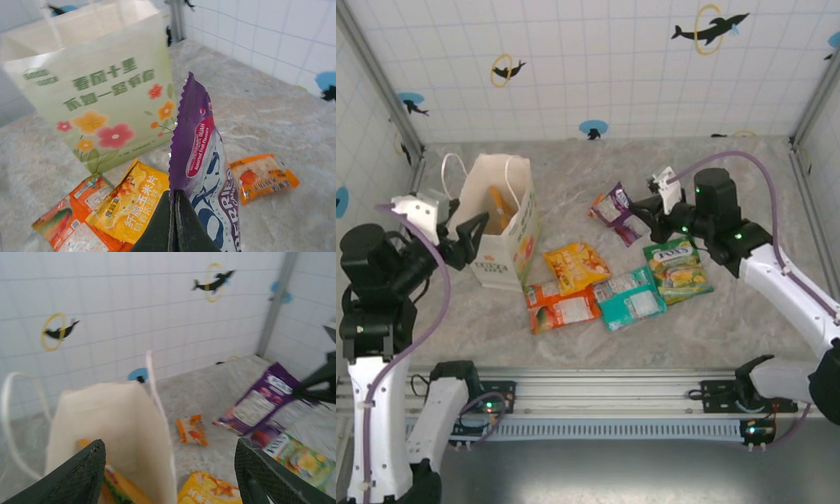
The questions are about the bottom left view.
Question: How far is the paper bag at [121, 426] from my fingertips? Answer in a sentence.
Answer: I estimate 0.31 m.

